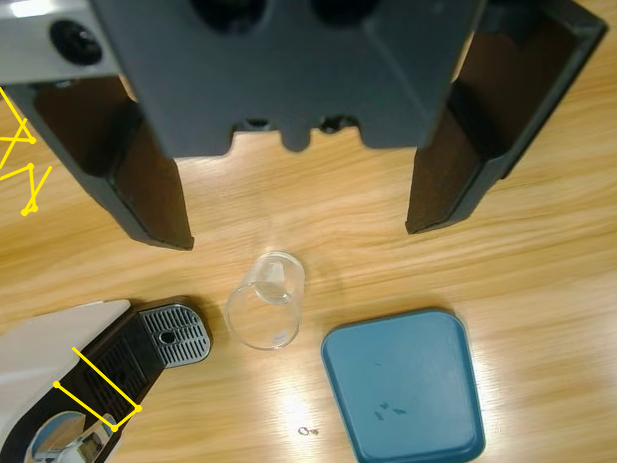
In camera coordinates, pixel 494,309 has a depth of 35 centimeters.
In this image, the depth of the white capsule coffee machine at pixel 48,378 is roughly 25 centimeters.
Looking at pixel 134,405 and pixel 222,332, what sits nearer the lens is pixel 134,405.
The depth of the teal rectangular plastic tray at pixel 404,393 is 39 centimeters.
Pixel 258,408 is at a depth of 42 centimeters.
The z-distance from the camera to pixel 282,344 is 29 centimeters.
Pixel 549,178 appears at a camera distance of 30 centimeters.
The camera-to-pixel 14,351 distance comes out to 31 centimeters.
